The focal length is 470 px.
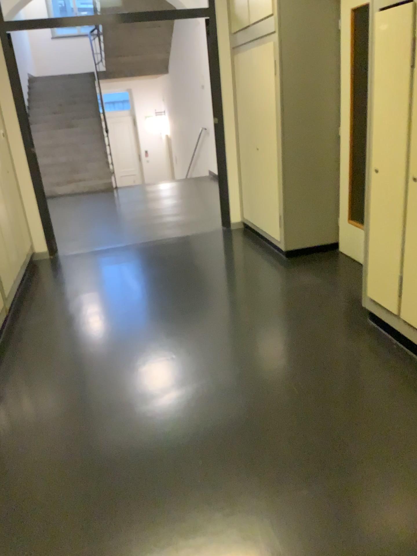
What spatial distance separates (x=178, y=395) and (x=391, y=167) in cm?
163

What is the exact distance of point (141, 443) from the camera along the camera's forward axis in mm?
2133

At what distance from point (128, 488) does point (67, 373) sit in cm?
105

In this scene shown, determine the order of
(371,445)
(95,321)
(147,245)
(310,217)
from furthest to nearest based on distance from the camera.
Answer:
(147,245) → (310,217) → (95,321) → (371,445)

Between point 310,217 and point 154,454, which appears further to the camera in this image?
point 310,217

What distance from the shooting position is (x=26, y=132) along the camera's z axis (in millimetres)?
4750

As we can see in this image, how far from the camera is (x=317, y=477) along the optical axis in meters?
1.85

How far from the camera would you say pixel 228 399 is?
7.79ft

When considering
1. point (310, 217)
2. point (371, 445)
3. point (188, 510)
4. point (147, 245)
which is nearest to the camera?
point (188, 510)

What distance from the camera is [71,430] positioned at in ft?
7.41

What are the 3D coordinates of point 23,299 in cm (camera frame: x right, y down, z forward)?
(-153, 23, 388)

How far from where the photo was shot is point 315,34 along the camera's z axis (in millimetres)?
3609

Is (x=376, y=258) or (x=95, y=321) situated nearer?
(x=376, y=258)

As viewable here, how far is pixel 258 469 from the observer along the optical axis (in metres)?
1.92

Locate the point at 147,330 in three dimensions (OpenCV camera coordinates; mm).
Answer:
(-410, 398, 3188)

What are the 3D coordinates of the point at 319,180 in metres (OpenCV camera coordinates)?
(0.97, -0.79, 4.03)

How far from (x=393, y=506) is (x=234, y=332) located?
150 cm

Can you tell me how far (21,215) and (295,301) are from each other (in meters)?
2.70

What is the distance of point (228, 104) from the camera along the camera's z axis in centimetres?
489

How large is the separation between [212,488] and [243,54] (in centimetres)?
373

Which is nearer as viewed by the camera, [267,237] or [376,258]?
[376,258]

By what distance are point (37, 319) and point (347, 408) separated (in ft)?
7.79

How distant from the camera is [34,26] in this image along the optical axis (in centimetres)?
427
